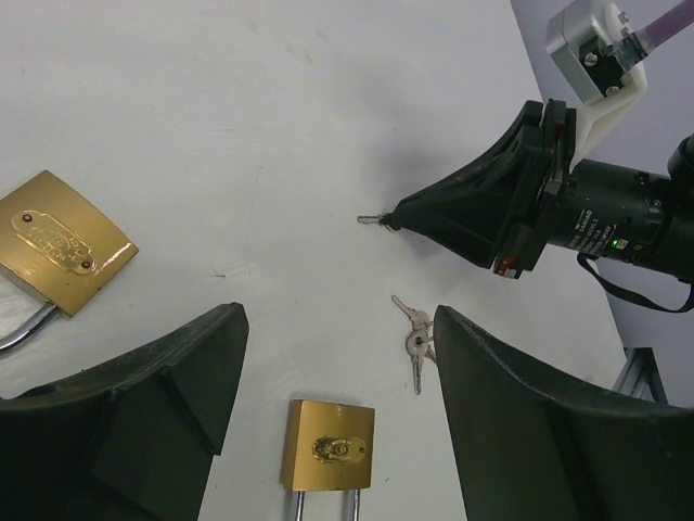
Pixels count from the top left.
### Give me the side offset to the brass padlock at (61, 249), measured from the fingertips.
Close to 11.0 centimeters left.

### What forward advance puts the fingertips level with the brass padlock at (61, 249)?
About 2.5 centimeters along the axis.

